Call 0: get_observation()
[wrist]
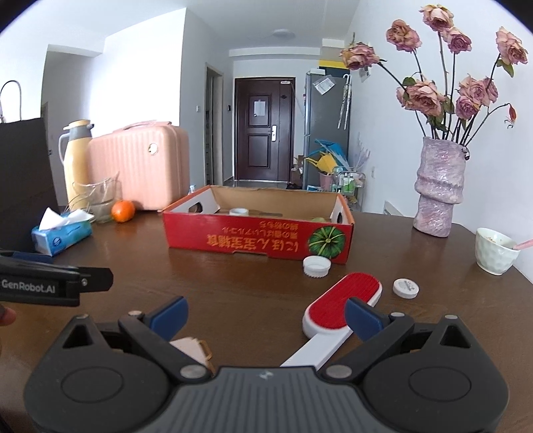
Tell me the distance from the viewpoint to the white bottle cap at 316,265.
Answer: Roughly 36.0cm.
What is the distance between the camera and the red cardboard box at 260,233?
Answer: That's 39.2cm.
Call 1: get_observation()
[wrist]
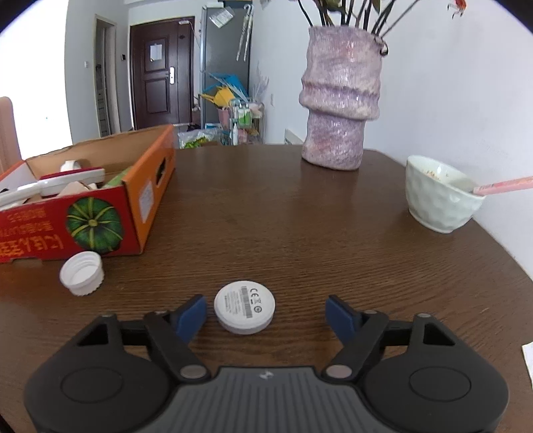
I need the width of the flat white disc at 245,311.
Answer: I'd say 4.0cm.
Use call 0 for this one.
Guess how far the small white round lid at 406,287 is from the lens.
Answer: The camera is 31.3cm from the small white round lid at 406,287.
